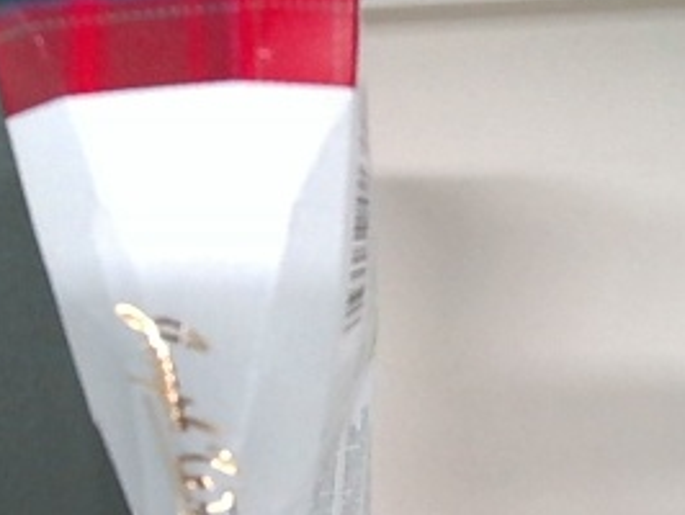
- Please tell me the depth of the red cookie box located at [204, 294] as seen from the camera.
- around 12.2 centimetres
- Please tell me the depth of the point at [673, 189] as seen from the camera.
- around 31.6 centimetres
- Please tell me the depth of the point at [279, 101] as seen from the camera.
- around 12.4 centimetres
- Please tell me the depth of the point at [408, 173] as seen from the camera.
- around 31.0 centimetres
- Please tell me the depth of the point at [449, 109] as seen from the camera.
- around 31.1 centimetres
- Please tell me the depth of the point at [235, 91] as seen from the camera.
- around 12.4 centimetres
